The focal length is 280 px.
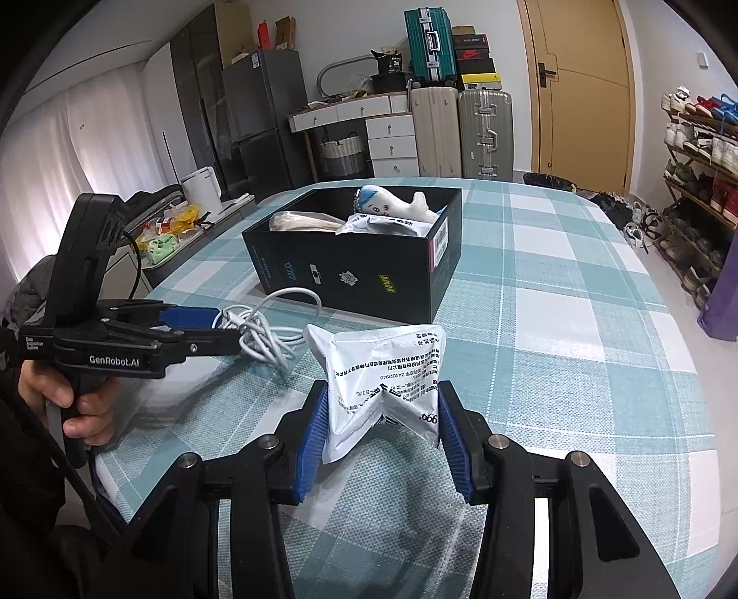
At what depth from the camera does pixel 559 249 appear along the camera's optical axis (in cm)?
28.2

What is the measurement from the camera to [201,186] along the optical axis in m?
0.888

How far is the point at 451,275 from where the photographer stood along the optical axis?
257 mm

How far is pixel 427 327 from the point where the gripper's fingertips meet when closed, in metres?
0.042

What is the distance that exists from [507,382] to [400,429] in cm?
7.4

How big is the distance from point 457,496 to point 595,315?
190 mm

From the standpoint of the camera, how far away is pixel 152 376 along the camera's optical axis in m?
0.115

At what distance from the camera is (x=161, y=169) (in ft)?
7.575

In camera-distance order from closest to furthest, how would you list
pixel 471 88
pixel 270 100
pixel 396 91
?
pixel 471 88 → pixel 396 91 → pixel 270 100

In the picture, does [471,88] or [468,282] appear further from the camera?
[471,88]

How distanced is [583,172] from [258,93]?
2739mm

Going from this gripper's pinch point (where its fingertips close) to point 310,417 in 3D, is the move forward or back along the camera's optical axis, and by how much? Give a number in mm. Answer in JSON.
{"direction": "back", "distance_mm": 41}

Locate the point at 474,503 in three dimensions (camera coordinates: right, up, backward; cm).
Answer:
(2.5, -5.1, -6.3)

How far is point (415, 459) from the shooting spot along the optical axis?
13.9 cm

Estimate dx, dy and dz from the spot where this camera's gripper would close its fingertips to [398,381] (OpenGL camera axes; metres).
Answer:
(0.006, 0.009, 0.005)

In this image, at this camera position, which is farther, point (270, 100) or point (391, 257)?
point (270, 100)

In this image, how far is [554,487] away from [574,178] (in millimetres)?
2570

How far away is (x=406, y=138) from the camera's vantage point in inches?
64.78

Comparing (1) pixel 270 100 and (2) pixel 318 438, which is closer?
(2) pixel 318 438

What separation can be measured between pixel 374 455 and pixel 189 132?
11.223 ft

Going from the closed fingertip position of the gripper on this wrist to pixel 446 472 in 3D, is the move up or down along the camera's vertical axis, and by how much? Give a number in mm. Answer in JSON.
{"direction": "down", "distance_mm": 44}

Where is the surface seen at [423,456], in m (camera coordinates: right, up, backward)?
(0.022, -0.075, -0.139)

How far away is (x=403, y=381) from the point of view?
0.124 m

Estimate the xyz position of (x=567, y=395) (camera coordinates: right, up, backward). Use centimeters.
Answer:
(11.9, -4.9, -15.0)

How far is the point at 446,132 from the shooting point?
1.519m

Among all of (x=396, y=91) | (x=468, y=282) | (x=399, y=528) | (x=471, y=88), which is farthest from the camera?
(x=396, y=91)

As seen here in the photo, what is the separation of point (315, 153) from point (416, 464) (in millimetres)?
2496
